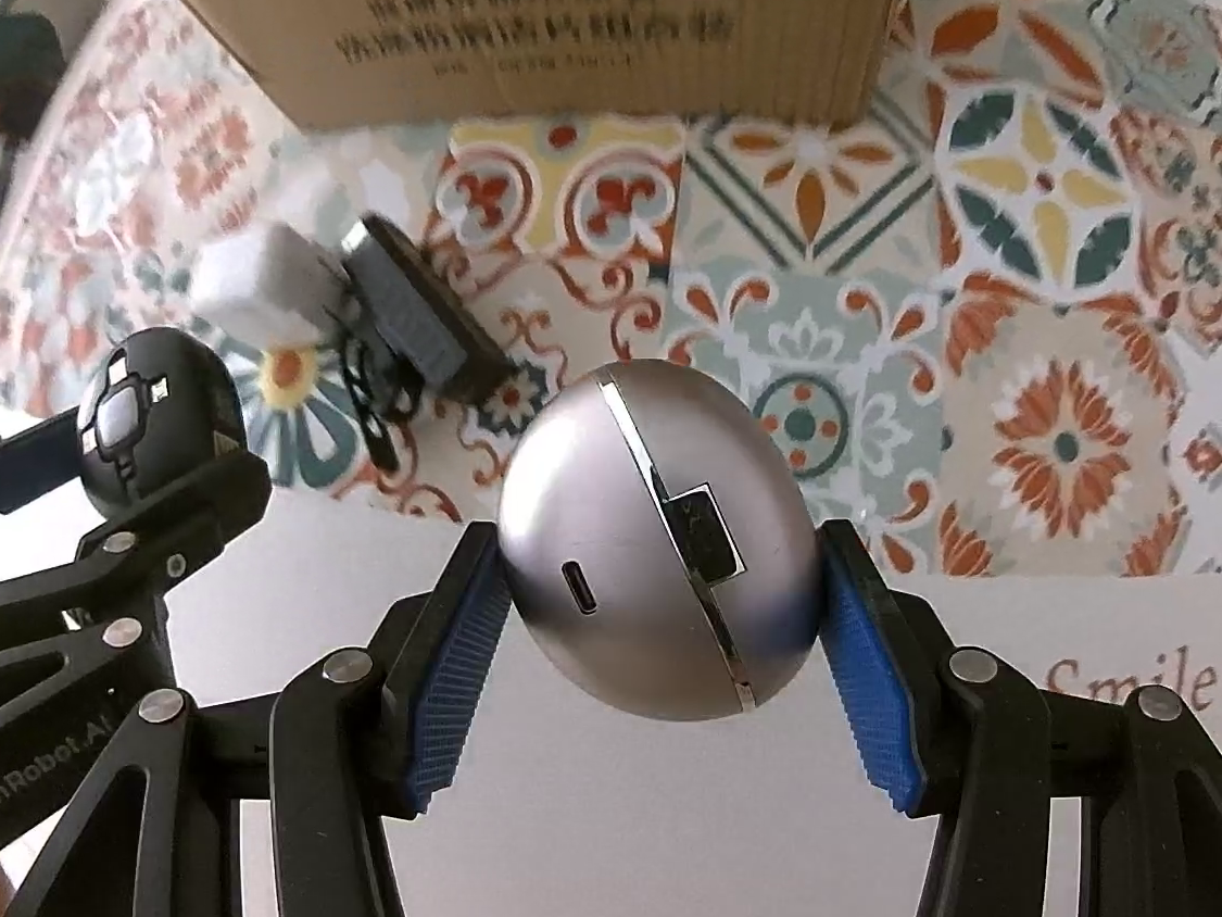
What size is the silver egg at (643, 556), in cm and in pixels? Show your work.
True size ≈ 5.0 cm
Endpoints: (527, 624), (790, 472)
Size in pixels = √((790 - 527)² + (624 - 472)²) = 304 px
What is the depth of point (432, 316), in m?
0.19
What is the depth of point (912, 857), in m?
0.16
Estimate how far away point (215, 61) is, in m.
0.28
